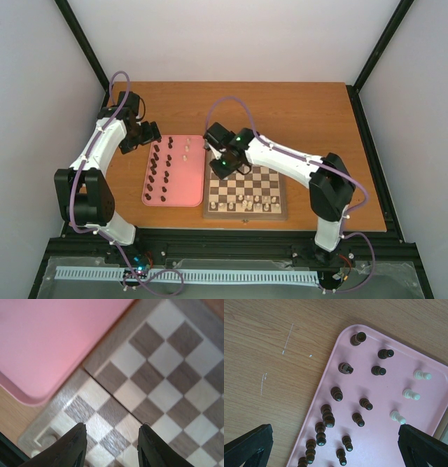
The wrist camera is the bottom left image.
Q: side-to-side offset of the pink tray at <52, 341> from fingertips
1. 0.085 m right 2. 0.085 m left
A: 2
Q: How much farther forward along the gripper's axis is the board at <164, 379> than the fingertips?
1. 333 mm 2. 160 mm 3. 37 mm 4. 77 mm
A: 4
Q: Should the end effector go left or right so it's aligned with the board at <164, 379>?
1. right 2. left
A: 1
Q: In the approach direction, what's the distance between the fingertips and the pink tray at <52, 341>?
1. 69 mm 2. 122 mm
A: 2
